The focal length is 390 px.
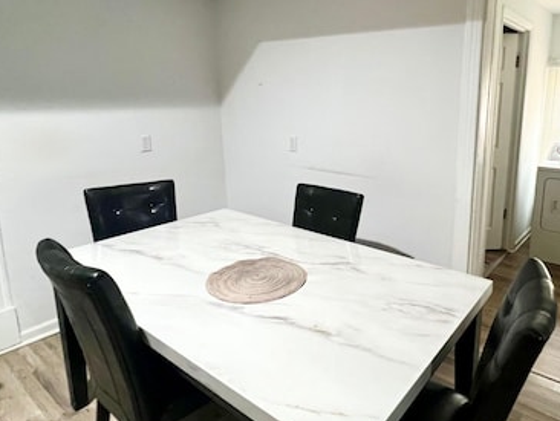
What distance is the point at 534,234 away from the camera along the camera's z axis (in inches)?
121

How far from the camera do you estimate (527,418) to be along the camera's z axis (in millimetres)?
1669

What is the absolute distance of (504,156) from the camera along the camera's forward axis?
3047 millimetres

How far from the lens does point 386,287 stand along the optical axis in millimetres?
1369

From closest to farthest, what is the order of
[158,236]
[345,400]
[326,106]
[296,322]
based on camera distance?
[345,400] < [296,322] < [158,236] < [326,106]

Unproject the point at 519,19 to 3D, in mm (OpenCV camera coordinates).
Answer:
(1784, -1428, 2511)

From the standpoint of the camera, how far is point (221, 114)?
3307 mm

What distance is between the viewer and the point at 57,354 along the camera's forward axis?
2535mm

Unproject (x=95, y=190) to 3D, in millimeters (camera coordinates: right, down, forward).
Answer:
(-918, -124, 2276)

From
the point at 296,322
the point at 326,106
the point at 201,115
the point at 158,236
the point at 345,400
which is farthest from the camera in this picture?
the point at 201,115

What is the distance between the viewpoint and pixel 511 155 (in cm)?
305

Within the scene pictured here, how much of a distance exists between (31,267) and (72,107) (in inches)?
37.3

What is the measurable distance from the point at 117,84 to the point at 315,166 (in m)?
1.38

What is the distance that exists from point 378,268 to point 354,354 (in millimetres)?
532

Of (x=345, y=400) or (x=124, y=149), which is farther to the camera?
(x=124, y=149)

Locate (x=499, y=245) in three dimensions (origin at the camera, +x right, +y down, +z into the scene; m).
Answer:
(2.01, 0.32, 3.30)

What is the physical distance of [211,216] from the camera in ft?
7.79

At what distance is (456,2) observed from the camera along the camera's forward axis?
1.76 meters

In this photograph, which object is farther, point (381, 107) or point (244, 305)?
point (381, 107)

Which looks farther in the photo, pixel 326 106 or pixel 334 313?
pixel 326 106

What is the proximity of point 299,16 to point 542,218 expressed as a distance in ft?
8.36

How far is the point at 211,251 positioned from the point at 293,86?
1.40 m

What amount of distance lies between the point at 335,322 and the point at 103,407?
2.99 feet
